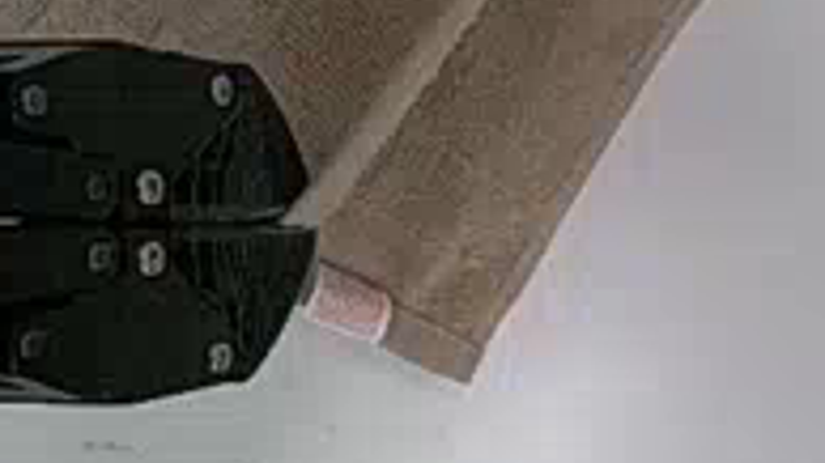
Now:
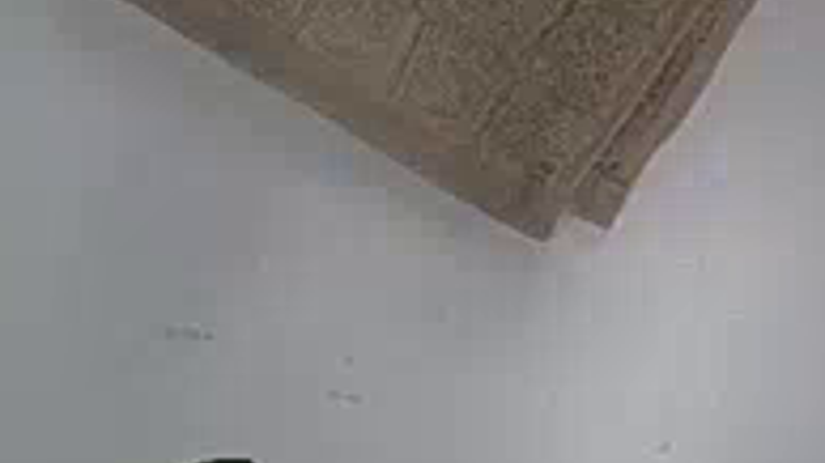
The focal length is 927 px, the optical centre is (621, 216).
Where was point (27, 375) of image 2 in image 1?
out of view
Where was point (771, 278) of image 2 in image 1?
[617, 394]
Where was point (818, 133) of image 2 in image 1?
[653, 275]
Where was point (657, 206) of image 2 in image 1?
[524, 335]
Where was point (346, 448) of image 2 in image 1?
out of view
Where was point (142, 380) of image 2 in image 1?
out of view
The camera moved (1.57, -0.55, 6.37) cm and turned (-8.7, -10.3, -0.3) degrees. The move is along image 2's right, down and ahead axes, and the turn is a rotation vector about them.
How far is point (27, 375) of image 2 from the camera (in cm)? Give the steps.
In image 1: out of view, so can't triangulate
Depth by eye: about 25.4 cm
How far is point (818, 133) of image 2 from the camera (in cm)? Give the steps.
In image 1: (653, 275)
Lens distortion: small
Without the rotation = (653, 275) rotated by (8.7, 10.3, 0.3) degrees = (823, 134)
Shift in x = 823 - 818 = 5 px, too small to triangulate
Depth by eye: about 29.4 cm
